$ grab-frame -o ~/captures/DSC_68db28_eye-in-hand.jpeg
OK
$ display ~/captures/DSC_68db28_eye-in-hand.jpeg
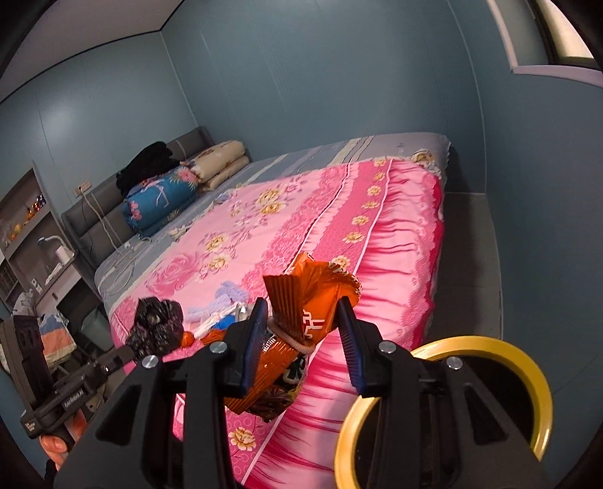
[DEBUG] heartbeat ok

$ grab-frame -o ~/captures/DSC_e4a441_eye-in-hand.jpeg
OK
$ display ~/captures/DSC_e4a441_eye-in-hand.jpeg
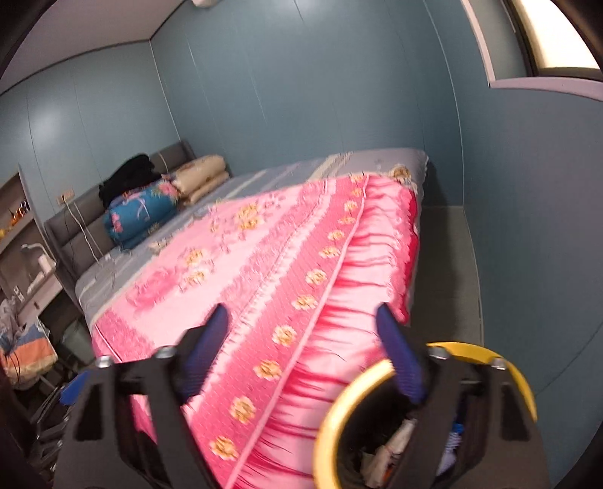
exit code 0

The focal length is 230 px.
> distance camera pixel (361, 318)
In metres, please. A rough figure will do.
0.42 m
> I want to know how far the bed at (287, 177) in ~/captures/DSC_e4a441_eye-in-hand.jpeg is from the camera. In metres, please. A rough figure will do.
1.53 m
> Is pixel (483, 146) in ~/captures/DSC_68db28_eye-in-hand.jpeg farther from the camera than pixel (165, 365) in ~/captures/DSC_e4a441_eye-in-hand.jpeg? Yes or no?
yes
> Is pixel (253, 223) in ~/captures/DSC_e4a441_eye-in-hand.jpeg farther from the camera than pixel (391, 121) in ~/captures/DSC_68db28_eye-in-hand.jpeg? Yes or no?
no
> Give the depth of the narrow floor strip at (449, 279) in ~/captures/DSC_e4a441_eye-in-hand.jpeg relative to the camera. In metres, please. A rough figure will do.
0.97 m
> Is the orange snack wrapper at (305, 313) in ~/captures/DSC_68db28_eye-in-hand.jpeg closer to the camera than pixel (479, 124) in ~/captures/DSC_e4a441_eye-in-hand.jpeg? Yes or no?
yes
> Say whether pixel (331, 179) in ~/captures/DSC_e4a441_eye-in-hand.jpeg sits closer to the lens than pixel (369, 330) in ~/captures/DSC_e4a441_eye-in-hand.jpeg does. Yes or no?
no
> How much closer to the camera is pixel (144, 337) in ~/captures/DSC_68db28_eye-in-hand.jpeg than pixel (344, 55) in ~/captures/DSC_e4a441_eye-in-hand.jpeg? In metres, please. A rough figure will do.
0.99 m
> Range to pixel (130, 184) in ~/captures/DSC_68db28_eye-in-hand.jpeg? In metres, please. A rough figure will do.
1.38 m
